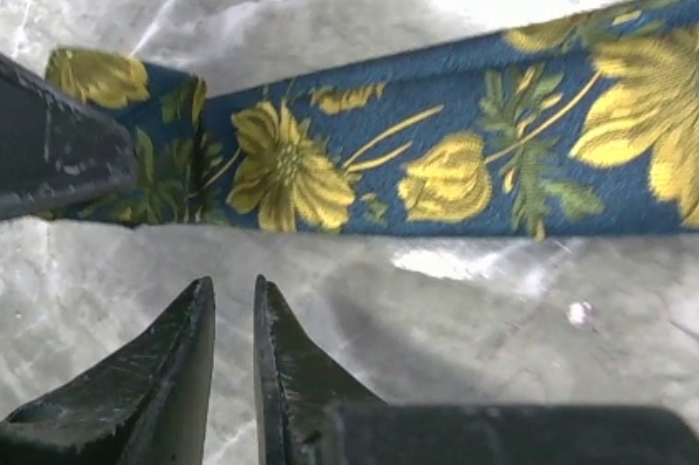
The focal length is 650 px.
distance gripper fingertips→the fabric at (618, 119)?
I'd put it at 9 centimeters.
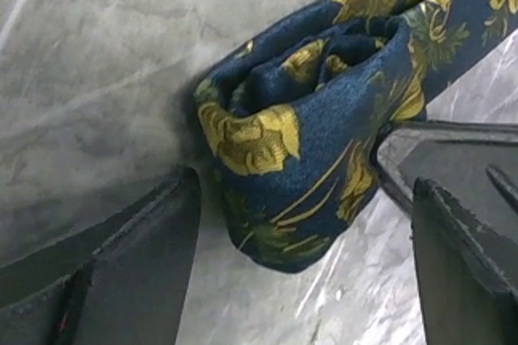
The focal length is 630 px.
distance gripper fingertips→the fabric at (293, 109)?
I'd put it at 2 centimeters.
